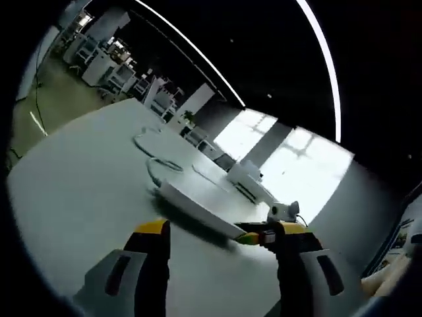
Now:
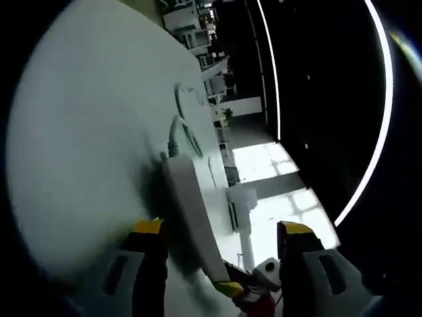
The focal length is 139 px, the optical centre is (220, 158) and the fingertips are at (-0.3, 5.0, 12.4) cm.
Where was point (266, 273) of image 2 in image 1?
[273, 216]
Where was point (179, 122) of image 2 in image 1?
[151, 162]
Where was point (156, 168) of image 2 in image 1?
[157, 197]
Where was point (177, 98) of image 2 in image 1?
[139, 146]
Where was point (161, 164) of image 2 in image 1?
[159, 194]
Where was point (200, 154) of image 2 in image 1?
[182, 169]
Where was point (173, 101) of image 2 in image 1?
[137, 150]
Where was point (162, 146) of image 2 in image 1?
[151, 184]
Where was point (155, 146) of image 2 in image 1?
[147, 184]
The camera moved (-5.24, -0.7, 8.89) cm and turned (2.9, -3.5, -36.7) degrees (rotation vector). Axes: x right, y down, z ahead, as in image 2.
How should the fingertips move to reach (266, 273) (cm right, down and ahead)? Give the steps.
In image 1: (273, 216)
Lens distortion: too large to triangulate
Depth ≈ 18.3 cm
Right of the camera ≈ 8.6 cm
Down from the camera ≈ 21.5 cm
From the fingertips = (right, down, depth) − fingertips = (8.6, 21.5, 18.3) − (-0.3, 5.0, 12.4) = (8.9, 16.5, 5.9) cm
Between the fingers? no
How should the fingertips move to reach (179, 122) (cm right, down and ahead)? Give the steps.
In image 1: (151, 162)
Lens distortion: small
Without the rotation = (151, 162) rotated by (-2.9, 3.5, 36.7) degrees = (170, 130)
Disparity in x = 170 − 179 = -9 px, too small to triangulate
Depth ≈ 26.0 cm
Right of the camera ≈ -8.2 cm
Down from the camera ≈ -7.2 cm
From the fingertips = (right, down, depth) − fingertips = (-8.2, -7.2, 26.0) − (-0.3, 5.0, 12.4) = (-7.9, -12.2, 13.6) cm
Between the fingers? no
